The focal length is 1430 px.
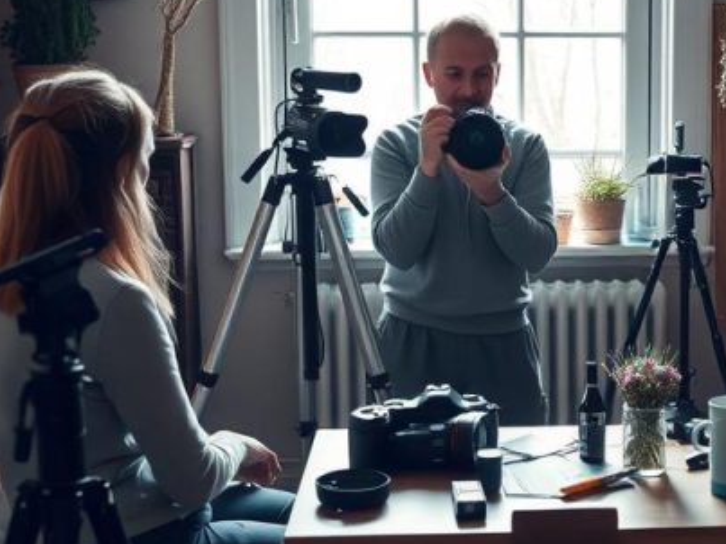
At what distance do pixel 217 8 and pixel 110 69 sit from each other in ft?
1.05

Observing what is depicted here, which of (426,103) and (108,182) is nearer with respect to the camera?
(108,182)

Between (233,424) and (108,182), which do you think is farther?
(233,424)

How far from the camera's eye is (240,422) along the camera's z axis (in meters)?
3.94

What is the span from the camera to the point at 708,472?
213 centimetres

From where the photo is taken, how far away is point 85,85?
2.07m

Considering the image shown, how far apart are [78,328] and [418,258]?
4.68 feet

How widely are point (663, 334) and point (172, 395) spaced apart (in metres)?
2.04

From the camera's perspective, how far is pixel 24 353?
6.78 ft

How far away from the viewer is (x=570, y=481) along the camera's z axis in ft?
6.93

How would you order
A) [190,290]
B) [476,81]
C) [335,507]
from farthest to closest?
[190,290]
[476,81]
[335,507]

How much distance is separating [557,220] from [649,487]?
6.04 feet

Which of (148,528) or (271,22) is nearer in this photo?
(148,528)

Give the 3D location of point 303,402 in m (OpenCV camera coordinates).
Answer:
(-0.13, 0.30, 3.34)

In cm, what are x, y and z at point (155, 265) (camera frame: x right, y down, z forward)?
(-31, -1, 223)

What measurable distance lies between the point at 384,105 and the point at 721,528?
2.19 meters

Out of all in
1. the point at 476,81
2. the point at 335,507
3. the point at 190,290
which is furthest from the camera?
the point at 190,290

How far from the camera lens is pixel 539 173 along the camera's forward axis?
3.04 m

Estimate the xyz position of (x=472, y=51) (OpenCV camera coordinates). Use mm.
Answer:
(226, -457, 2939)

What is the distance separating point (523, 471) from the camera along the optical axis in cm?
219

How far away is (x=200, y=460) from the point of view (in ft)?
6.86

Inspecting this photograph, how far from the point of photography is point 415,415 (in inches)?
88.2

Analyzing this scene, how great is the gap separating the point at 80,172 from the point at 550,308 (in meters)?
1.89
